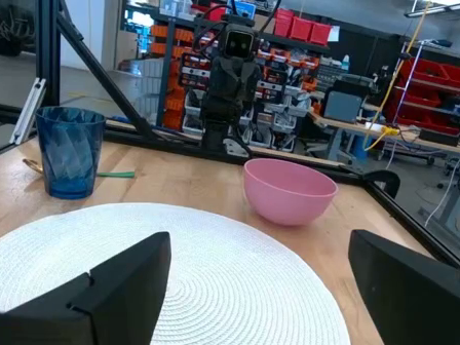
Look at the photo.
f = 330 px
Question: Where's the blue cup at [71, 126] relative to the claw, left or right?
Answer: Left.

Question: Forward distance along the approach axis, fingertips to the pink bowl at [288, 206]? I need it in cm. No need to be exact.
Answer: About 34 cm.

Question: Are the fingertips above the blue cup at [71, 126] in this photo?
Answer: No.

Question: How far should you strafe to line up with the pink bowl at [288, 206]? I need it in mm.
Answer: 76 mm to the right.

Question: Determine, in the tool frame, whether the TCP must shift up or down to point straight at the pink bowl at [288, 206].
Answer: Down.

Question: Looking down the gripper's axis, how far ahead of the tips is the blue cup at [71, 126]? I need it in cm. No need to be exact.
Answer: About 33 cm.

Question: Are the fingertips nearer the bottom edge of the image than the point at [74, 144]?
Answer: Yes.

